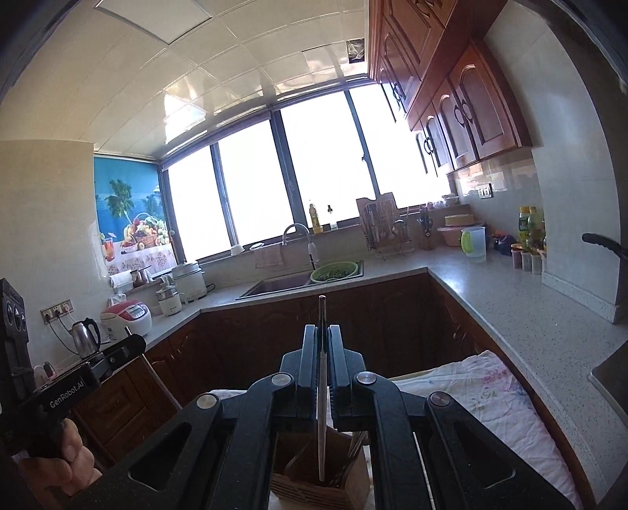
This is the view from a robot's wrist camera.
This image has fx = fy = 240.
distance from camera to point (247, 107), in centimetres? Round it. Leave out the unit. 176
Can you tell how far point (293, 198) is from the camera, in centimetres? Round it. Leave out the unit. 195
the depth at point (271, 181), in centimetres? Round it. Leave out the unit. 197
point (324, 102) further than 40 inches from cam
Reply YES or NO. YES
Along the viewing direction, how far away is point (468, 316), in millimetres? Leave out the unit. 675
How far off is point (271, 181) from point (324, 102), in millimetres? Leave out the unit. 850
